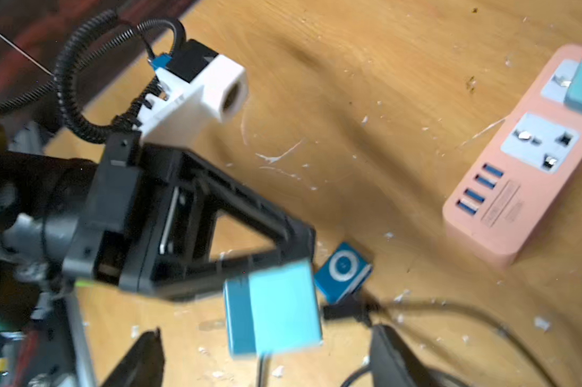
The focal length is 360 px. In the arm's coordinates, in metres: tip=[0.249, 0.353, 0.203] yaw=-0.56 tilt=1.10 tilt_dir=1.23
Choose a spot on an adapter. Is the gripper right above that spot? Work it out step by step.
Adapter: pixel (274, 307)
Spot straight below the gripper: (372, 380)
Error right in the image ~ -0.017 m
Error up in the image ~ 0.020 m
Image right, in the arm's axes = (cos(yaw), sin(yaw)) = (cos(-0.56), sin(-0.56)) = (0.847, -0.531)
Image up, in the arm's axes = (-sin(yaw), cos(yaw)) = (0.531, 0.847)
Move = error right * image right + error up * image up = -0.017 * (0.847, -0.531) + 0.020 * (0.531, 0.847) = (-0.004, 0.026) m
Target = tip + move = (0.249, 0.353) + (-0.004, 0.026) = (0.245, 0.379) m
Distance to move = sqrt((-0.004)**2 + 0.026**2) = 0.026 m
Lined up (within 0.02 m)? 0.026 >= 0.02, so no
